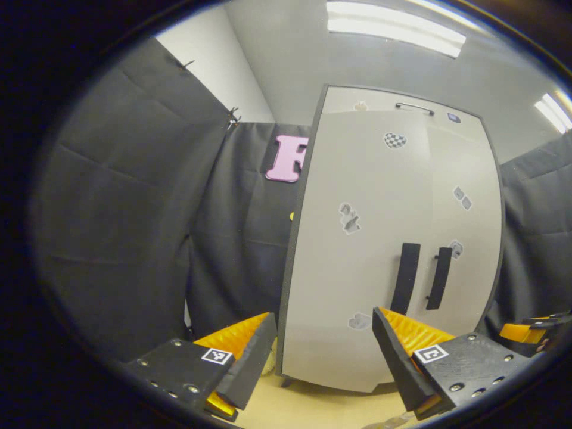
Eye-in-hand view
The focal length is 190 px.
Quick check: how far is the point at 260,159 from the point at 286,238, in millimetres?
558 millimetres

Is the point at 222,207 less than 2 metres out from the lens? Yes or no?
Yes

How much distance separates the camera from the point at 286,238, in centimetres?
94.8 centimetres

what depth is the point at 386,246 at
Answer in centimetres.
33.0 centimetres

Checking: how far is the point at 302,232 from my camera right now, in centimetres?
39.9 centimetres

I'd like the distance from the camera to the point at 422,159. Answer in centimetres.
33.8 centimetres

